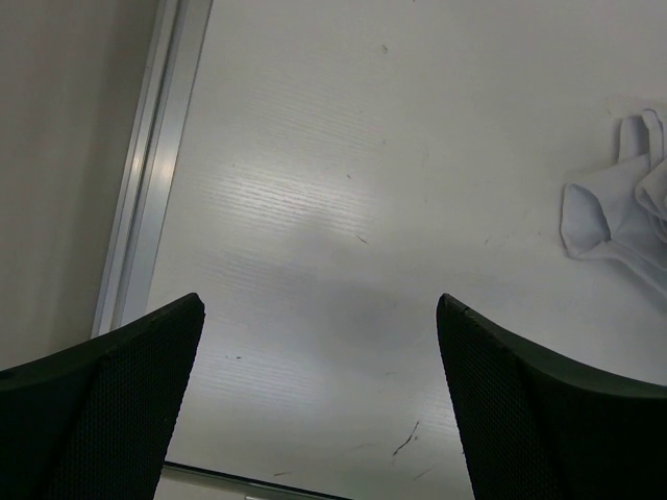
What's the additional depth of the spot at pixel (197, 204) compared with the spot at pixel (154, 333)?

9.9 in

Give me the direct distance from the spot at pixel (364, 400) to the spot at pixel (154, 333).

12.0 in

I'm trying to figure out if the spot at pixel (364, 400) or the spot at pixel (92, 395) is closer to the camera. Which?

The spot at pixel (92, 395)

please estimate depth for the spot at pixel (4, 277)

13.6 in

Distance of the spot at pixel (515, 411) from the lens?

3.3 in

